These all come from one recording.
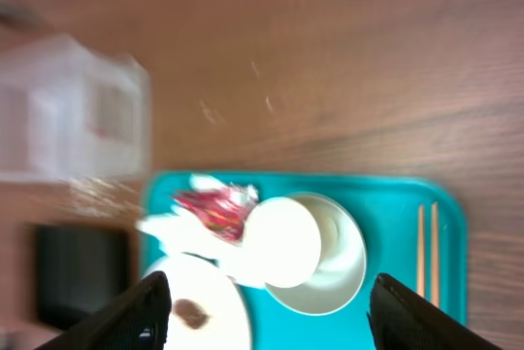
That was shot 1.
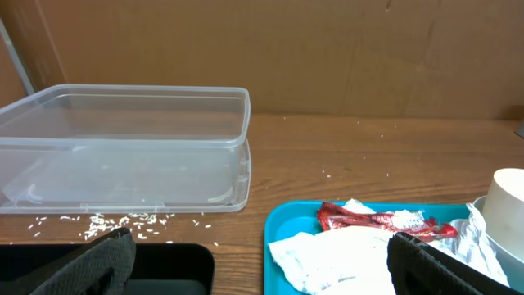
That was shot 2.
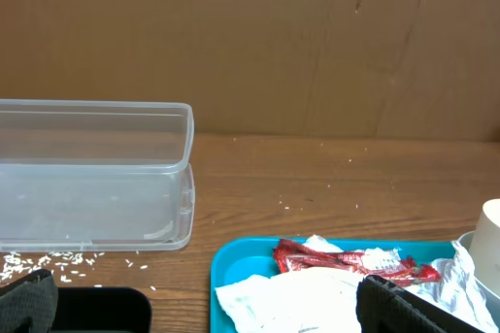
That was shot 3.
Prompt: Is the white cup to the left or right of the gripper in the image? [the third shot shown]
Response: right

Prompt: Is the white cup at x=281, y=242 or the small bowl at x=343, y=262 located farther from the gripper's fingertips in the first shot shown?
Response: small bowl

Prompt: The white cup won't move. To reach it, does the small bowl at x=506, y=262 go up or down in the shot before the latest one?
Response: up

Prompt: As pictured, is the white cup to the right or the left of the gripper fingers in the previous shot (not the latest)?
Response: right

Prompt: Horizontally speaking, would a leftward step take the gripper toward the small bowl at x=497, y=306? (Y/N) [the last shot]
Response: N.

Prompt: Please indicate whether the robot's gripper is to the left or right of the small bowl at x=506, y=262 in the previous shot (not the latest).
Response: left

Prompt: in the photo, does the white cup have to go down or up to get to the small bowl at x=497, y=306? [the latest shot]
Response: down

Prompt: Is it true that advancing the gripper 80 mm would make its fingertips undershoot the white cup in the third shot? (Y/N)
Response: Y.

